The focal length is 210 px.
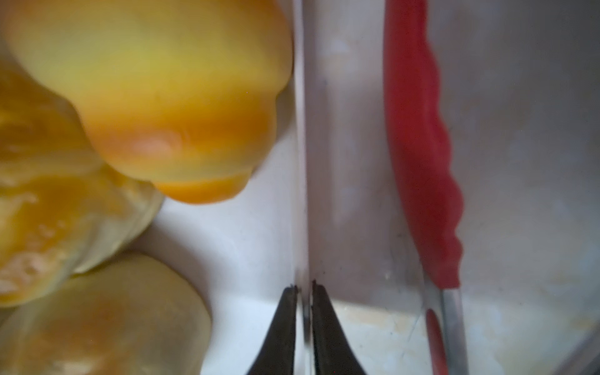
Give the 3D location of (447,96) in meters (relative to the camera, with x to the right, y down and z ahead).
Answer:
(0.056, -0.032, 0.082)

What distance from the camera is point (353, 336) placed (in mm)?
108

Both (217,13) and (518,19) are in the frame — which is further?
(518,19)

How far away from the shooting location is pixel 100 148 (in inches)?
2.29

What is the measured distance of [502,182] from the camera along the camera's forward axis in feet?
0.282

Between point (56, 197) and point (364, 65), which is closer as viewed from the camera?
point (56, 197)

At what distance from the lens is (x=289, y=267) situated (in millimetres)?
102

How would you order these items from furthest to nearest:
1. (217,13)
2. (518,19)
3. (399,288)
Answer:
1. (399,288)
2. (518,19)
3. (217,13)

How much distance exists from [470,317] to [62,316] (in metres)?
0.165

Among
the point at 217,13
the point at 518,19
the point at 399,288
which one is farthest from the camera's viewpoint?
the point at 399,288

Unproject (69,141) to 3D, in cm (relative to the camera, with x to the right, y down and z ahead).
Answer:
(-6.9, -1.2, 6.2)

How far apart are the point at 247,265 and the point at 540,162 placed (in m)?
0.131

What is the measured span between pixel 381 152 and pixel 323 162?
0.025m

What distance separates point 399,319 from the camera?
4.09 inches

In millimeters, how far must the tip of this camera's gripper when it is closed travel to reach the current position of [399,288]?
47

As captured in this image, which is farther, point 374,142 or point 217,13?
point 374,142

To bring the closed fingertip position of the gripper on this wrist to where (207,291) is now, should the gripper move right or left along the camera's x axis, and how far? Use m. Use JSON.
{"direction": "left", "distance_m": 0.050}

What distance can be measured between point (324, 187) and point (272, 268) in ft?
0.149

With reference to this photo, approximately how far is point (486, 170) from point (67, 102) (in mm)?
149

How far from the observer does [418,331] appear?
4.09 inches

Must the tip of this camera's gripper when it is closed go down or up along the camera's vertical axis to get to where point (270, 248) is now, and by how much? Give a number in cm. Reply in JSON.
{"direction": "up", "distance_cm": 2.2}

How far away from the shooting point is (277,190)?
0.096 m

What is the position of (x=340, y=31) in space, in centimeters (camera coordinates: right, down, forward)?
(1.5, -5.5, 8.0)

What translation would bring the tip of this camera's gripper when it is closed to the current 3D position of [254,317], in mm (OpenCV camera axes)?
(-25, 14, 15)

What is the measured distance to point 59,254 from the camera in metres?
0.063

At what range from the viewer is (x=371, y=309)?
0.104 meters

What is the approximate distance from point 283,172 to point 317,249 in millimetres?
37
